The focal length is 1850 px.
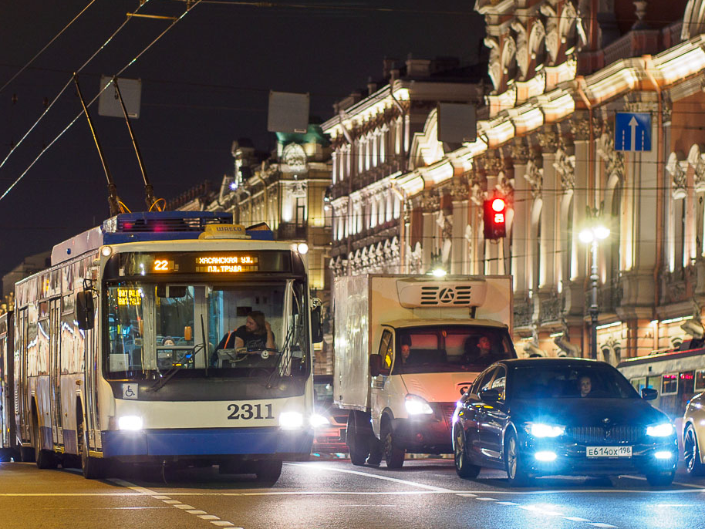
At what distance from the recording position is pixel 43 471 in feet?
90.9

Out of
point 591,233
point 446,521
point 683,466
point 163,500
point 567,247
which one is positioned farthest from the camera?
point 567,247

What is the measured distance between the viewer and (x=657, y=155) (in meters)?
56.0

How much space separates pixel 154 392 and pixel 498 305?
880cm

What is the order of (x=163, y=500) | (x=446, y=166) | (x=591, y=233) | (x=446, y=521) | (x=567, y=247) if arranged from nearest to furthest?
(x=446, y=521)
(x=163, y=500)
(x=591, y=233)
(x=567, y=247)
(x=446, y=166)

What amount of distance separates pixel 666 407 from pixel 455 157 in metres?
36.9

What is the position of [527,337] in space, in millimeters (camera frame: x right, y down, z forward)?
(6274, 2617, 66647)

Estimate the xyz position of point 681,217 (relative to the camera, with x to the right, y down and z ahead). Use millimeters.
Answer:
(9701, -1399, 54738)

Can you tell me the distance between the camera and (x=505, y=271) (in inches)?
2780

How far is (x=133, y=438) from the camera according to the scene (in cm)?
2223

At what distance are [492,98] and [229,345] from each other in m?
48.4

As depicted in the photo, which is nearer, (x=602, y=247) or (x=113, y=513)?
(x=113, y=513)

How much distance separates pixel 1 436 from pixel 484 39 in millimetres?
39884

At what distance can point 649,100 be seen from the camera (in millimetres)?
56170

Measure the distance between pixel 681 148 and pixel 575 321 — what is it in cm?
896

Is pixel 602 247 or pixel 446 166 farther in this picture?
pixel 446 166

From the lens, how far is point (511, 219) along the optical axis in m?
69.3

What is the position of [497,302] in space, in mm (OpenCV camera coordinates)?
(2310, 610, 29638)

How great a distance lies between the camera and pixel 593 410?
852 inches

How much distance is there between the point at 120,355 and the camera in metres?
22.6

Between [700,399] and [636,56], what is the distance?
3172 cm

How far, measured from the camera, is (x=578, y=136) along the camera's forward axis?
61132 mm

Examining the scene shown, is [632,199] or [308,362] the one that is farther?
[632,199]
